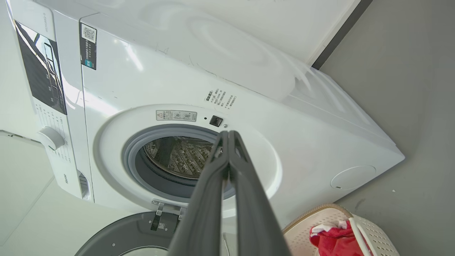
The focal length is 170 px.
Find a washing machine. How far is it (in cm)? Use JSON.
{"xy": [152, 77], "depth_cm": 28.0}
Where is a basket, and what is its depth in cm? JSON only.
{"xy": [329, 212], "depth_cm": 43.9}
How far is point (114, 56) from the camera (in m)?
0.261
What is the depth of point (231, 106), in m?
0.312
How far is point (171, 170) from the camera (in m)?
0.649
